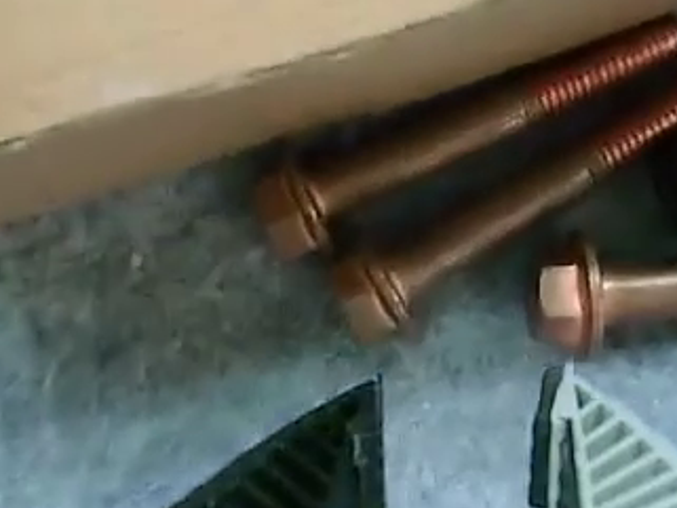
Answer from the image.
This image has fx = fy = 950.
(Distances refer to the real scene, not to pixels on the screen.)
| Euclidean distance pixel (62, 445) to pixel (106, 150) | 7 cm |
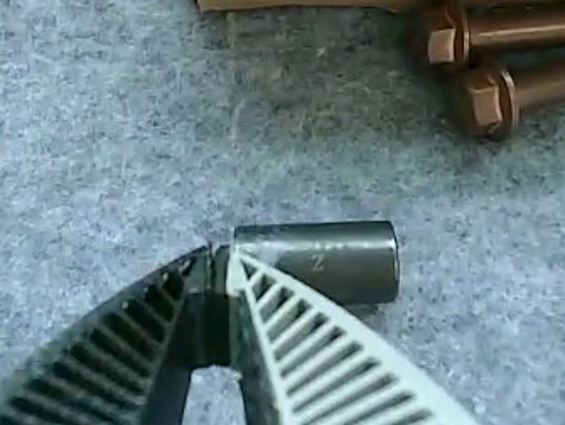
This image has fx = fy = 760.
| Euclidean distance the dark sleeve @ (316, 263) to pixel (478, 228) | 4 cm |
